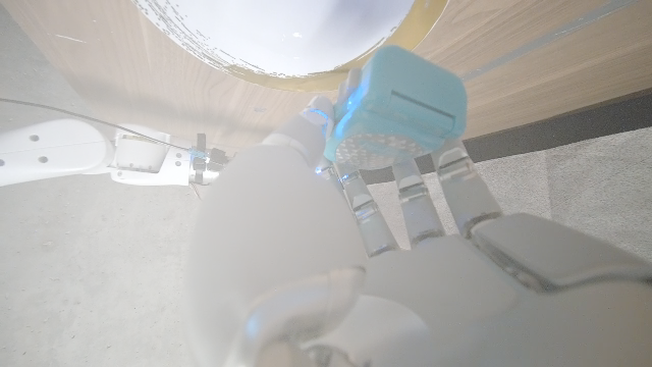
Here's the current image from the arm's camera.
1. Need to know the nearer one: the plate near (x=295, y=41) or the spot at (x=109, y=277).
The plate near (x=295, y=41).
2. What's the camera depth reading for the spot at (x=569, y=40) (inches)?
9.4 inches.
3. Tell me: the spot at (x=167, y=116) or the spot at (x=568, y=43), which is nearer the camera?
The spot at (x=568, y=43).
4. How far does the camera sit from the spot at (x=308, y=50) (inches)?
10.0 inches.
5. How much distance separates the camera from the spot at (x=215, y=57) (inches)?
10.0 inches.
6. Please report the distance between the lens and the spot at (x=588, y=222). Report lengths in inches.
13.3 inches.
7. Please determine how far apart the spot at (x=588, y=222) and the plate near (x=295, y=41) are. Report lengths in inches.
18.7 inches.
